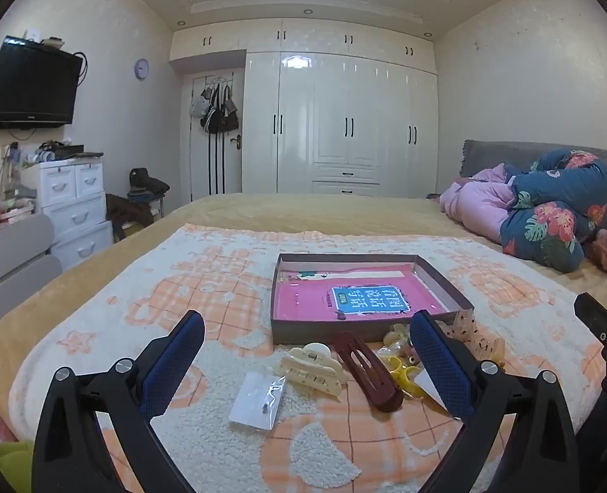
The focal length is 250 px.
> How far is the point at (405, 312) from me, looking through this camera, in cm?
37.3
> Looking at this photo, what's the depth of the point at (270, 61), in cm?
228.3
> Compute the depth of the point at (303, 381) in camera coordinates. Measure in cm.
22.8
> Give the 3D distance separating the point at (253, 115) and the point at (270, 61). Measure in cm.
69.4
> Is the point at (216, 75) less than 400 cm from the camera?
Yes
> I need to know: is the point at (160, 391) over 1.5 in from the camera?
Yes
